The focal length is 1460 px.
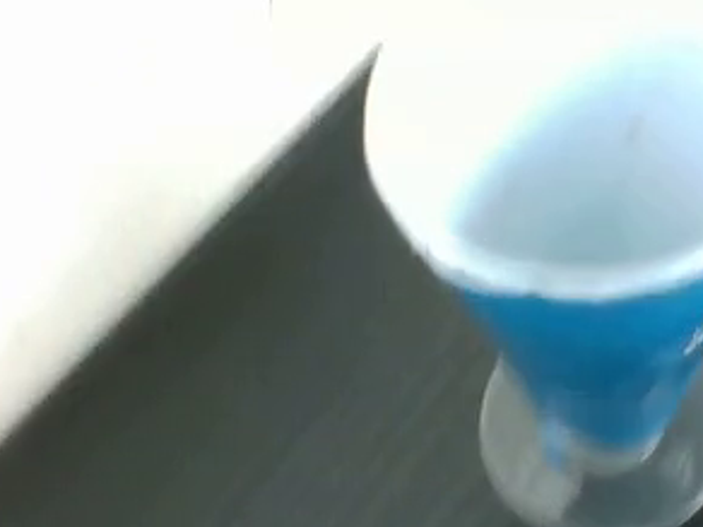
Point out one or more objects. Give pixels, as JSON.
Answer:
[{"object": "dark-blue paper cup", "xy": [598, 188]}]

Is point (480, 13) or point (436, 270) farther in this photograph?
point (436, 270)

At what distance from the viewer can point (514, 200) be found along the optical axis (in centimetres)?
21.5

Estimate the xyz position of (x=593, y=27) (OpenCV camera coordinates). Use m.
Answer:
(0.035, -0.034, 0.215)

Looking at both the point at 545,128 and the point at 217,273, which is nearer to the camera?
the point at 545,128

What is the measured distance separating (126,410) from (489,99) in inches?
6.21

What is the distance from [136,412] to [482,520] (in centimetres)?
8.6

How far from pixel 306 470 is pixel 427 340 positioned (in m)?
0.04

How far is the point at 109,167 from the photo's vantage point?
0.33 meters

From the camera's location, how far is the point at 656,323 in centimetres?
20.1

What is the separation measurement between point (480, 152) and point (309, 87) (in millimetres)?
164

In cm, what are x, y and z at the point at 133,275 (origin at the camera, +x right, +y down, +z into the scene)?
(-5.2, 0.3, 35.8)

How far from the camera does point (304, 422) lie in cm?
33.4

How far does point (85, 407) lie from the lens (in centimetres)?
34.6

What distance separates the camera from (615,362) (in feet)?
0.72

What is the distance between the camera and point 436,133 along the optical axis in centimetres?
21.7

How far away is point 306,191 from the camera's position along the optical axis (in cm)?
36.7
